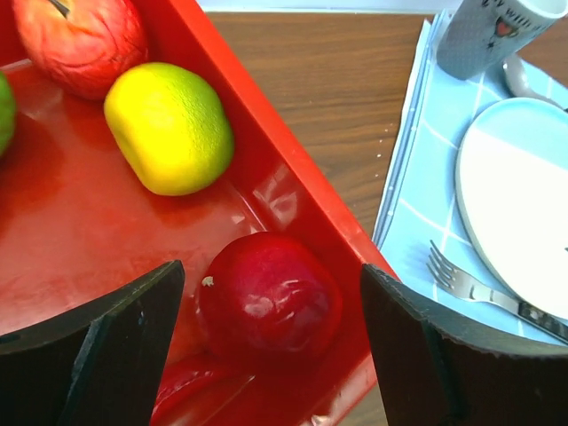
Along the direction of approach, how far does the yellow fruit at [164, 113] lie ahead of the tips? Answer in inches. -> 3 in.
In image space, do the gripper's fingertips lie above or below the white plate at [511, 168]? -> In the frame, the gripper's fingertips are below the white plate at [511, 168].
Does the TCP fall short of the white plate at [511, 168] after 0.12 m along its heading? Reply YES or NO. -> YES
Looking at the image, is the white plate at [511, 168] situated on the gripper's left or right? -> Confirmed: right.
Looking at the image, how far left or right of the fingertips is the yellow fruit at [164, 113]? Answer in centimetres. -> From here, 5 cm left.
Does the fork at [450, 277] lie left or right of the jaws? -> The answer is right.
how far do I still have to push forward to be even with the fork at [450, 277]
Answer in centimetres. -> It's 6 cm.
